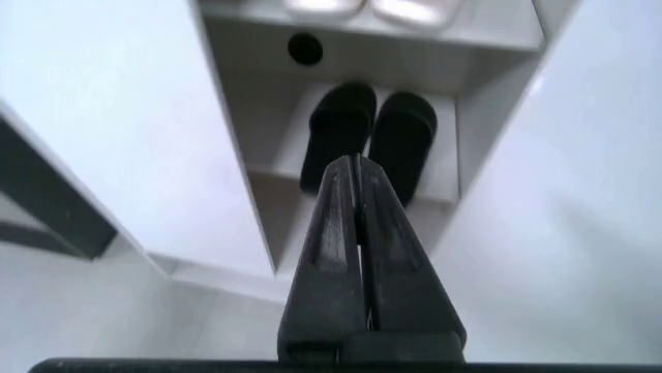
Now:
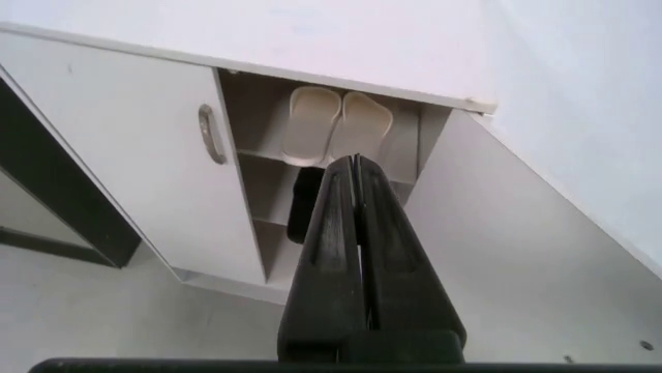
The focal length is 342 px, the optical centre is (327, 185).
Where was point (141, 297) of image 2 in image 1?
[116, 296]
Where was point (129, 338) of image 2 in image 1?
[96, 348]
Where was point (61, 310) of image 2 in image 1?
[16, 313]
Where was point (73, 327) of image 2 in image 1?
[28, 335]
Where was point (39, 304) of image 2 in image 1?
out of view
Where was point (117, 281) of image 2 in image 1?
[89, 276]
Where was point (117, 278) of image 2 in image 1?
[89, 271]
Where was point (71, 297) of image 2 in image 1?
[31, 297]
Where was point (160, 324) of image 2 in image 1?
[137, 331]
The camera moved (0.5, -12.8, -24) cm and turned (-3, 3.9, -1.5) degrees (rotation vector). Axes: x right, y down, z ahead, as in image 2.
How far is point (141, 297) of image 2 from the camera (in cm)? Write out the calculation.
Same point in image 1: (116, 296)
Lens distortion: small
With the camera's turn undone = (116, 296) rotated by (3, -3.9, 1.5) degrees = (83, 275)
Disparity in x = 83 − 141 = -58 px
Pixels from centre = 83 − 327 = -244 px
Depth = (focal length × move right − pixels from centre × move ahead) ÷ disparity = (342 × 0.5 − (-244) × (-24)) ÷ (-58) = (171 − 5856) ÷ (-58) = -5685 ÷ (-58) = 98.0 cm
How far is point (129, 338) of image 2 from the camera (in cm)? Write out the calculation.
Same point in image 1: (96, 348)
Lens distortion: small
With the camera's turn undone = (96, 348) rotated by (3, -3.9, 1.5) degrees = (62, 328)
Disparity in x = 62 − 129 = -67 px
Pixels from centre = 62 − 327 = -265 px
Depth = (focal length × move right − pixels from centre × move ahead) ÷ disparity = (342 × 0.5 − (-265) × (-24)) ÷ (-67) = (171 − 6360) ÷ (-67) = -6189 ÷ (-67) = 92.4 cm
